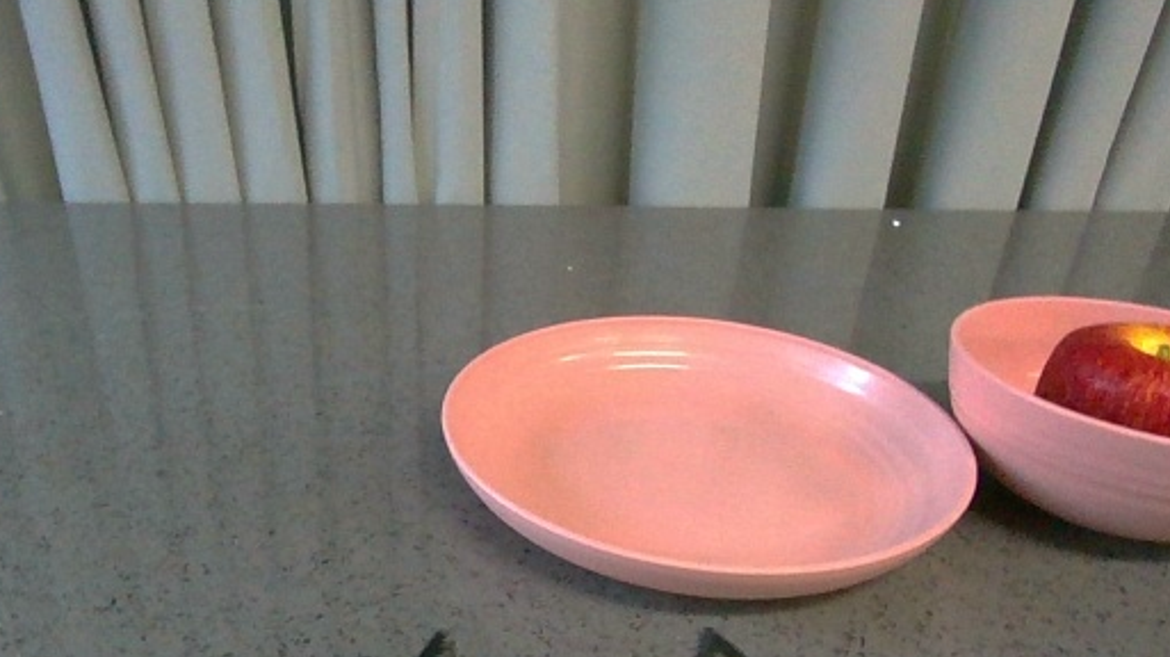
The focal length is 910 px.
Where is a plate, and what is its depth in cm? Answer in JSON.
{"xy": [687, 455], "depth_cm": 36.8}
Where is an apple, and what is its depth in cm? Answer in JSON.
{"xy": [1132, 375], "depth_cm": 30.9}
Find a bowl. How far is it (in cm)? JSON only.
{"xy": [1107, 477], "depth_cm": 28.9}
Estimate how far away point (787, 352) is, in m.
0.409
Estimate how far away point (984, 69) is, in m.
0.660
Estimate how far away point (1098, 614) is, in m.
0.293
